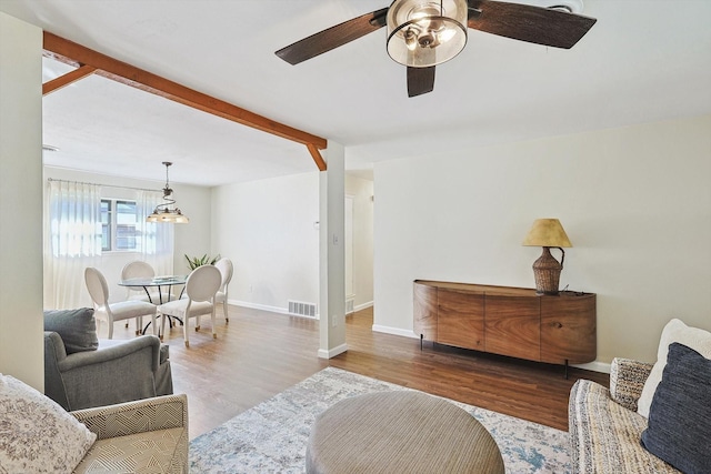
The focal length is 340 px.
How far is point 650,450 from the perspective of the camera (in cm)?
134

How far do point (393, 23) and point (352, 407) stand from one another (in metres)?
1.71

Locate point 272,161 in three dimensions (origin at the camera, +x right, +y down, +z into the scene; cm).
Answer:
(-117, -107, 477)

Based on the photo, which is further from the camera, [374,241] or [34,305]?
[374,241]

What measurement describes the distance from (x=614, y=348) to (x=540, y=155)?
6.71 feet

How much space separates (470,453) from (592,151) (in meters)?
3.24

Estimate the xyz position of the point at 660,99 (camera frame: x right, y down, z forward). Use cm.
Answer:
(232, -105, 256)

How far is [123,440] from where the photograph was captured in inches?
55.8

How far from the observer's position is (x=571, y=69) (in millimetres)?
2107

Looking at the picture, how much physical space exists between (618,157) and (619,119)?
0.40 m

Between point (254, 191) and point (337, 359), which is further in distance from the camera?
point (254, 191)

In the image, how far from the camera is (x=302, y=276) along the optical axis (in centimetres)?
574

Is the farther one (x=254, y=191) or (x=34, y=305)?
(x=254, y=191)

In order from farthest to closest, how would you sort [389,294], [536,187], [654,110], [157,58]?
[389,294] > [536,187] > [654,110] > [157,58]

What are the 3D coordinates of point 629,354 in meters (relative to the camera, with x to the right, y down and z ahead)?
(2.60, 1.12, 3.19)

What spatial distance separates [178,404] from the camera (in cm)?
156

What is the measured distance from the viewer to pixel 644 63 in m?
2.02

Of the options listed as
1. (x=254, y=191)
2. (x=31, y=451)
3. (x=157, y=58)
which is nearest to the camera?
(x=31, y=451)

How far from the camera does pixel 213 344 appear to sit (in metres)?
4.13

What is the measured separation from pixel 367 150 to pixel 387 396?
3005mm

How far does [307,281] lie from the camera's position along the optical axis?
5.69 m

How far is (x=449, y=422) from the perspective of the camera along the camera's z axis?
61.3 inches

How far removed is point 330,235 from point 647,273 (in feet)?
10.0
